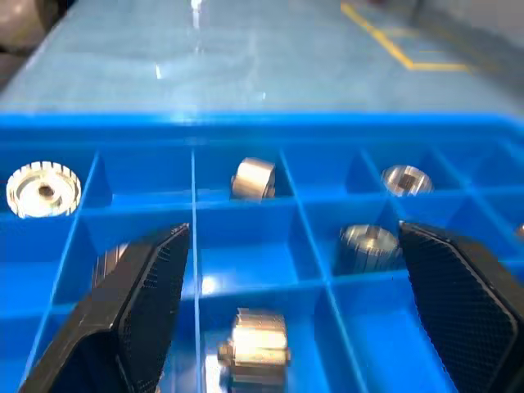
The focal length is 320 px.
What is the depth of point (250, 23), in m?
0.554
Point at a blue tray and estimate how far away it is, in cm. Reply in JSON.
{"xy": [473, 161], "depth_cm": 24.0}
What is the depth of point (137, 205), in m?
0.205
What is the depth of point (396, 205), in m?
0.184
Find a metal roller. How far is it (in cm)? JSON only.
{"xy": [254, 180], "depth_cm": 19.2}
